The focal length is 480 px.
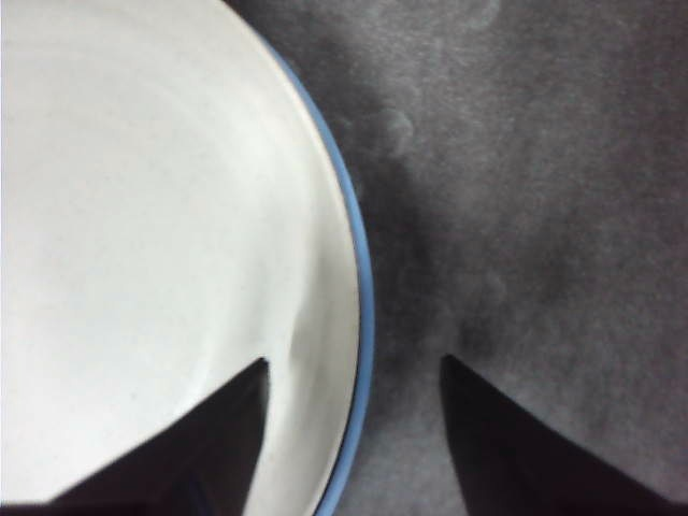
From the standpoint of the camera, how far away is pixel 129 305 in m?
0.15

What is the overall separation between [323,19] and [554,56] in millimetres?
67

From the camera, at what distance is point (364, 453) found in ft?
0.45

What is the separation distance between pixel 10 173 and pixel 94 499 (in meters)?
0.13

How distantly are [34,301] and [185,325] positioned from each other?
52 mm

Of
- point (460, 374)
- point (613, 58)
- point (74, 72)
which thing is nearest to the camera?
point (460, 374)

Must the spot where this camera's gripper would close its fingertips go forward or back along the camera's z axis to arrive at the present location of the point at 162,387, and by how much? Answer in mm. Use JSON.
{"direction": "forward", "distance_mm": 22}

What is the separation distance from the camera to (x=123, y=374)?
0.15m

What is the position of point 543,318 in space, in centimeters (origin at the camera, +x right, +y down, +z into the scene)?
(5.1, 1.7, 13.0)

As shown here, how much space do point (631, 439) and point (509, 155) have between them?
0.08 meters

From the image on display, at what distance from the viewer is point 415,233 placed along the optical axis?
5.41 inches

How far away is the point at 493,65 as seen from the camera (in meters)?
0.14

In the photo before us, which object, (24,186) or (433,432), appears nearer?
(433,432)

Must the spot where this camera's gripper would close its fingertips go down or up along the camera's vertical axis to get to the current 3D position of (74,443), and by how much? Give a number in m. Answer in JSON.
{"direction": "down", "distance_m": 0.028}

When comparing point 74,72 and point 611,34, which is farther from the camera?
point 74,72

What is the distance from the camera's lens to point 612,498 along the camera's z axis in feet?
0.22

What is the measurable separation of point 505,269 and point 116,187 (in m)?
0.12

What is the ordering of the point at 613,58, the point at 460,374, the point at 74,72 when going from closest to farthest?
the point at 460,374 < the point at 613,58 < the point at 74,72

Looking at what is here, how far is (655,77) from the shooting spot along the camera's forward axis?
0.13 metres

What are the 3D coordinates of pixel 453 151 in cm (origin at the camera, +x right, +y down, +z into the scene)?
(2.8, -3.0, 13.6)

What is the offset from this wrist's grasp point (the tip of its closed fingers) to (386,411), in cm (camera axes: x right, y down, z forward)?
(0.9, 1.4, 1.4)

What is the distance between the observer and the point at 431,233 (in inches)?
5.38

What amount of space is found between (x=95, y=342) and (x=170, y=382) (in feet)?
0.09

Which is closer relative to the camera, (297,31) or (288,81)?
(288,81)

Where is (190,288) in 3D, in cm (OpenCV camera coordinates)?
(-4.8, 1.0, 14.4)

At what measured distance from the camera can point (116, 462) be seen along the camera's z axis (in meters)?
0.08

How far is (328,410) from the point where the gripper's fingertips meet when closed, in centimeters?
1.2
